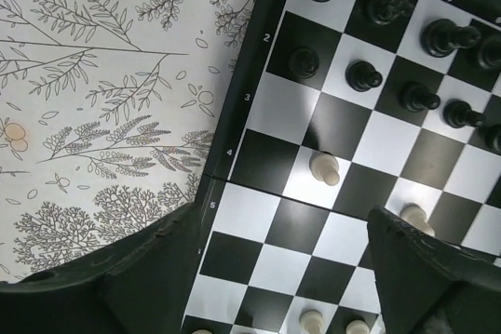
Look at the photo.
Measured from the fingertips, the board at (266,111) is 6.7 cm away.
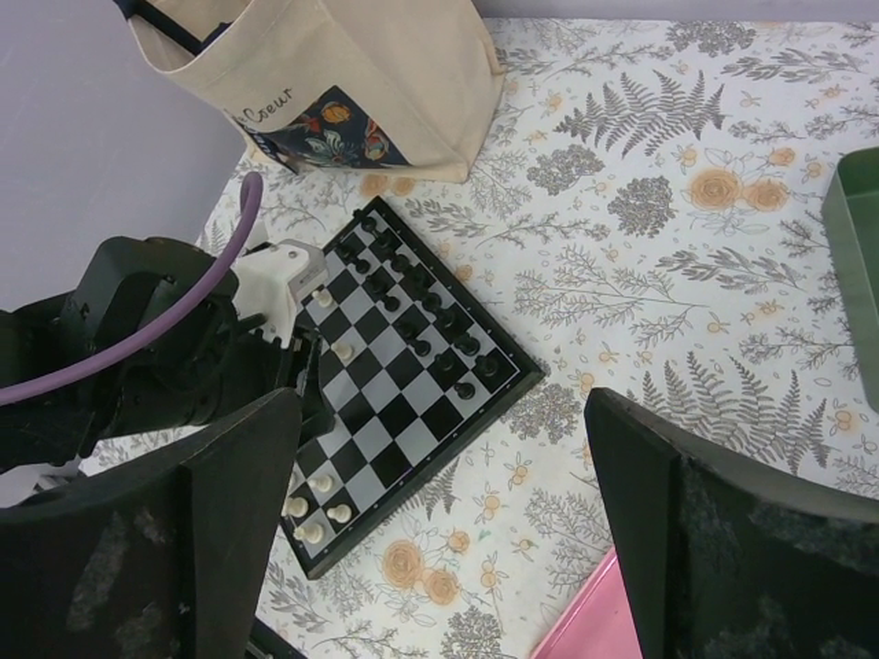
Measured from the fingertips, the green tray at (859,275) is 35.5 cm away.
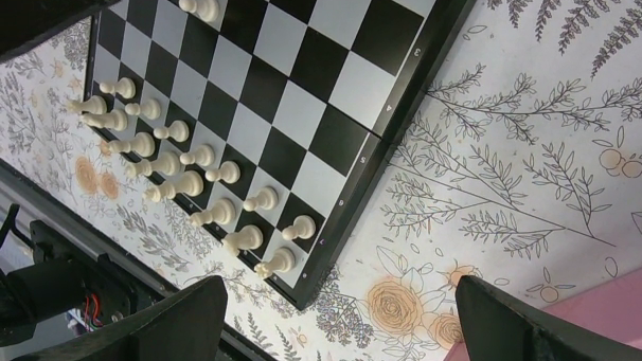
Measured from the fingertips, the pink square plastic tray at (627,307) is 12.6 cm away.
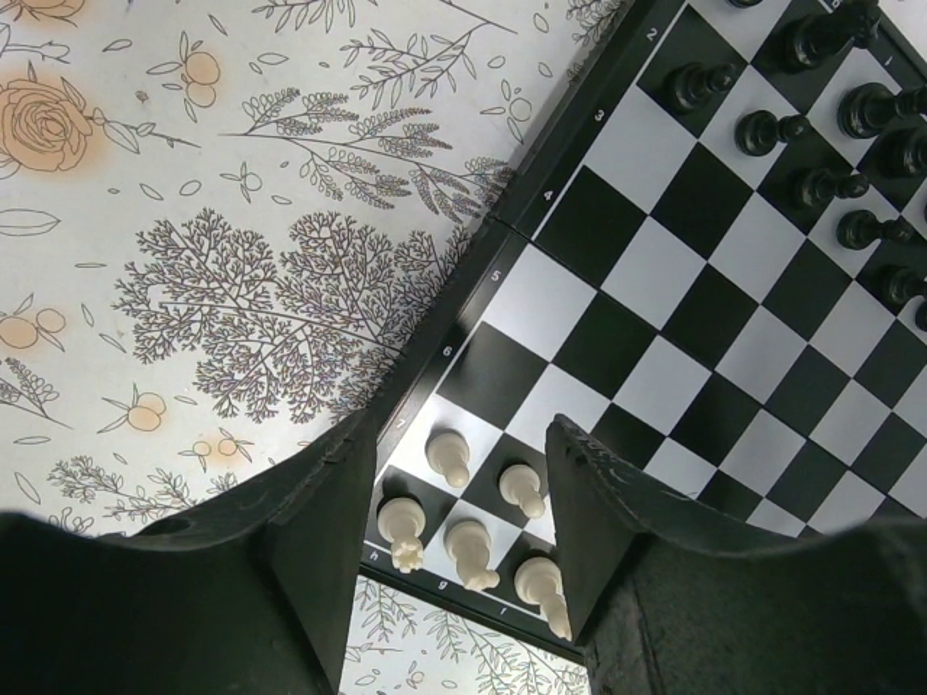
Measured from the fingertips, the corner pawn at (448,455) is 5.7 cm away.
